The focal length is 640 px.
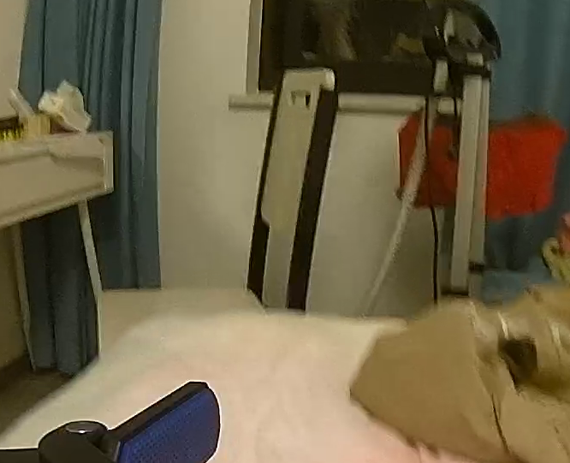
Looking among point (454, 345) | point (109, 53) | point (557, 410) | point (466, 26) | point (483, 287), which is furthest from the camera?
point (109, 53)

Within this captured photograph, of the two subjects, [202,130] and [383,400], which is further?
[202,130]

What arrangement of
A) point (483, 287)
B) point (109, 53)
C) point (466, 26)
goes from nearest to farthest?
1. point (466, 26)
2. point (483, 287)
3. point (109, 53)

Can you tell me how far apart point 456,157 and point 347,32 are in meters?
0.806

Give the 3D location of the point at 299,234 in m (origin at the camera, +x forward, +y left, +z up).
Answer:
(1.240, -0.027, -0.005)

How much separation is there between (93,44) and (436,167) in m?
1.127

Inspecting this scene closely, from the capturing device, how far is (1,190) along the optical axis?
1.345 meters

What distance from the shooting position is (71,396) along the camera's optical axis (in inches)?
21.60

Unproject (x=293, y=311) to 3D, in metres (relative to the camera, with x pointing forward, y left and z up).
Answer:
(1.263, -0.014, -0.158)

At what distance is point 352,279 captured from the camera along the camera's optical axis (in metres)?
1.804

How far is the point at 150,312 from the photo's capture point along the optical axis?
1405mm

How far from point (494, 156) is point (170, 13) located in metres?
1.085

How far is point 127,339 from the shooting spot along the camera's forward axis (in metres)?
0.683

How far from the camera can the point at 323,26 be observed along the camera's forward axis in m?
1.824

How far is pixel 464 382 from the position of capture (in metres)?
0.456

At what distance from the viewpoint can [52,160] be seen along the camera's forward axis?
152.1 centimetres

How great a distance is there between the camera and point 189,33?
1.814 meters

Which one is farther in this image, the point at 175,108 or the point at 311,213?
the point at 175,108

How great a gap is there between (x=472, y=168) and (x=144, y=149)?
1065 millimetres

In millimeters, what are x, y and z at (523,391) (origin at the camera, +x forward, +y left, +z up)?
(458, -181, -125)

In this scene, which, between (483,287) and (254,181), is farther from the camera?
(254,181)

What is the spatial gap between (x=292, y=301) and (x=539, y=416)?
2.865 feet

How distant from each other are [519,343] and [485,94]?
2.420 ft
